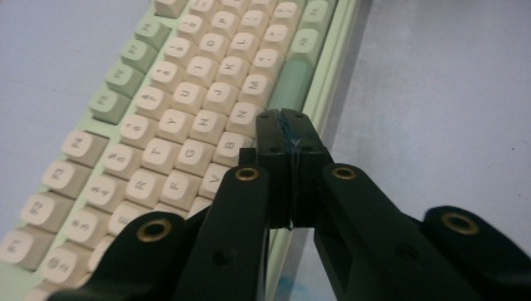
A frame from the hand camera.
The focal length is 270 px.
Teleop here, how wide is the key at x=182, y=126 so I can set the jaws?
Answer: Roughly 0.7in
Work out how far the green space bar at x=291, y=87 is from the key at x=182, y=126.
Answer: Roughly 2.5in
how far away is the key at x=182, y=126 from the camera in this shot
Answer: Roughly 5.9in
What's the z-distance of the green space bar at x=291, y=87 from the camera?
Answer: Roughly 5.8in
